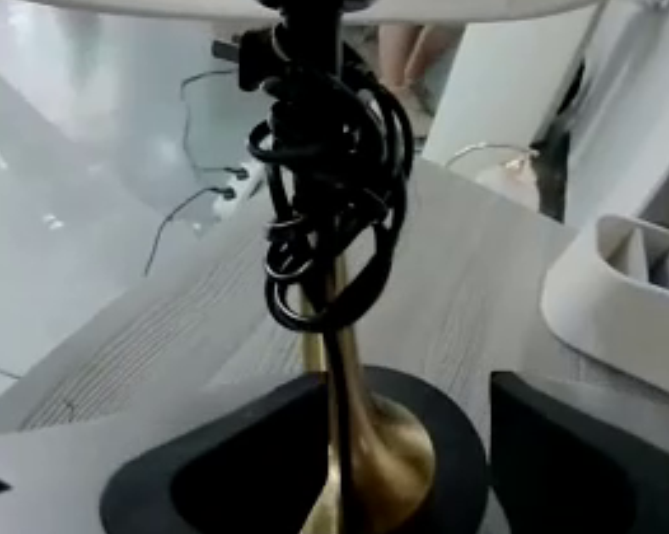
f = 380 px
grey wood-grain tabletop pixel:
(184, 334)
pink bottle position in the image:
pink bottle not found
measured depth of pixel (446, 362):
28 centimetres
